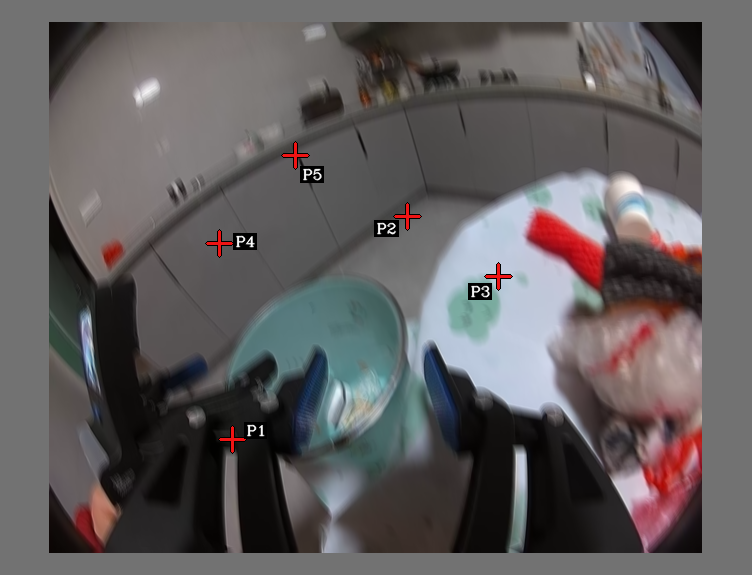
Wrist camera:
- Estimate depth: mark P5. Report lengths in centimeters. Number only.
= 103.5
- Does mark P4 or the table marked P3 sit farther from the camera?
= mark P4
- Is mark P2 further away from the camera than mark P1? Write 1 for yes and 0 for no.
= 1
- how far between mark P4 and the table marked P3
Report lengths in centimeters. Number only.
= 108.8
